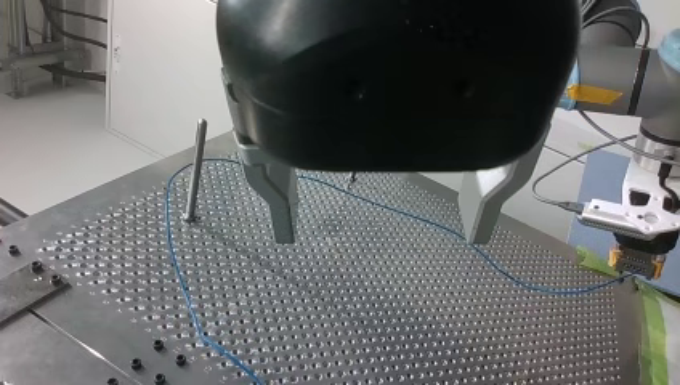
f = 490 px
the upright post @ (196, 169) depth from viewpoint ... 65.3 cm
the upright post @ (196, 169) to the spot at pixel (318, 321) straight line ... 25.9 cm
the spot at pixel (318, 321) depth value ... 61.0 cm
